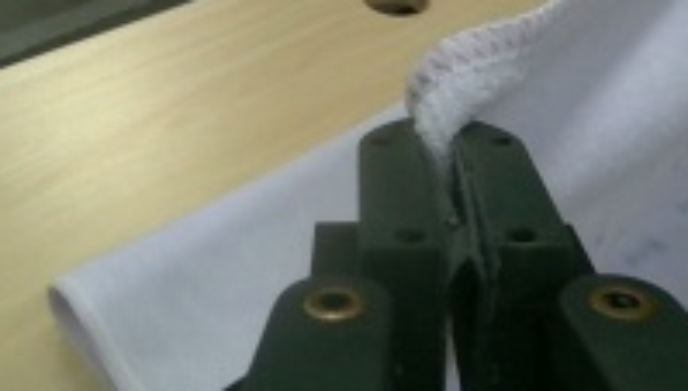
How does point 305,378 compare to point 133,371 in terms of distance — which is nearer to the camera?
point 305,378

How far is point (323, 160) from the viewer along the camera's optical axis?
410mm

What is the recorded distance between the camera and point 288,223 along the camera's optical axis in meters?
0.377

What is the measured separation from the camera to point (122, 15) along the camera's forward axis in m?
1.689

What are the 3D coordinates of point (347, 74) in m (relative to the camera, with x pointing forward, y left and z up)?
(0.479, -0.002, 0.078)

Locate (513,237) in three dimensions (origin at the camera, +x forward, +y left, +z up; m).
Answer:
(0.079, -0.018, -0.004)

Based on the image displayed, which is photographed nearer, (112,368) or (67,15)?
(112,368)

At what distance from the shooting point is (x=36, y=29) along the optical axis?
163.5 centimetres

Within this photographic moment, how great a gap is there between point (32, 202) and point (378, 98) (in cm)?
20.6

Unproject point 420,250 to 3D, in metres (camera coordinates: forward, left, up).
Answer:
(0.078, -0.008, -0.006)

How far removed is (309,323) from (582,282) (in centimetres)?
2.7

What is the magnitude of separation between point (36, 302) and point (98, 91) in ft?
0.511

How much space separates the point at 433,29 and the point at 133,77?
20.8 cm

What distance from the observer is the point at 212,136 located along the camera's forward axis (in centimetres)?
42.9

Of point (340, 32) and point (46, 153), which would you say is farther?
point (340, 32)

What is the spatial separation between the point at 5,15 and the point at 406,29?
141.6cm

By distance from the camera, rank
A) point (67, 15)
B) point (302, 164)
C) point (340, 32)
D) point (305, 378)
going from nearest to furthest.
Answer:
point (305, 378) < point (302, 164) < point (340, 32) < point (67, 15)

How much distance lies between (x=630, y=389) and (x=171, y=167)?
0.369 metres

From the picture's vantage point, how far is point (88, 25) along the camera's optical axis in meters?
1.652

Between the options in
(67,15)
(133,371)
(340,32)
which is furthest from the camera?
(67,15)

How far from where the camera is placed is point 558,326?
70 mm

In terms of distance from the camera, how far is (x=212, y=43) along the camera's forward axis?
0.497 m

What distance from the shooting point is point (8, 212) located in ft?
1.249
